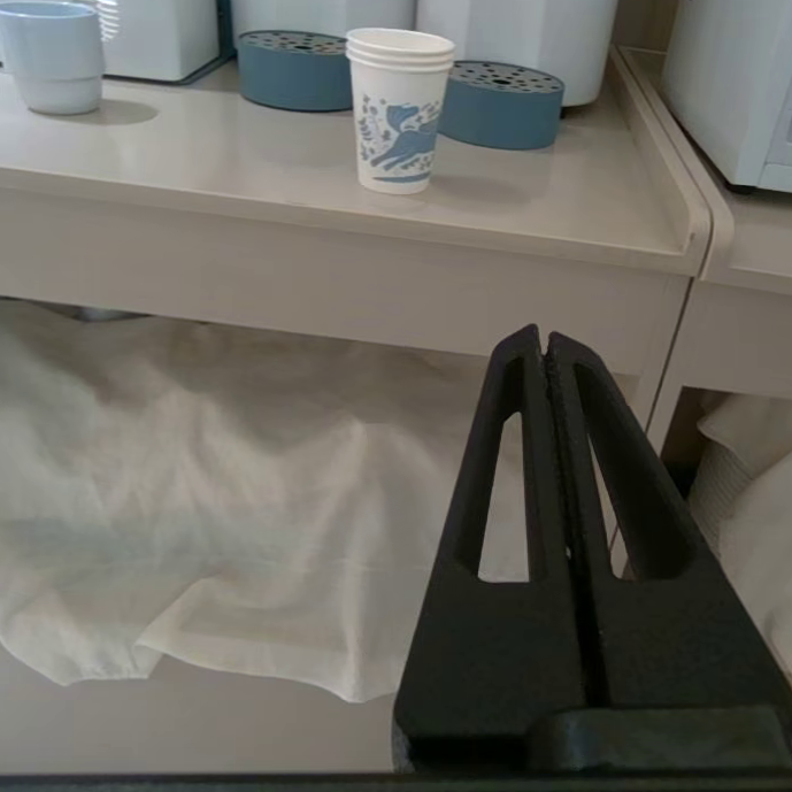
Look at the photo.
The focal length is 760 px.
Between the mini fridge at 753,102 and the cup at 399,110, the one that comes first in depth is the cup.
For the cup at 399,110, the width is 6.0 centimeters.
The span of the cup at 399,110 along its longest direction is 11.4 centimeters.
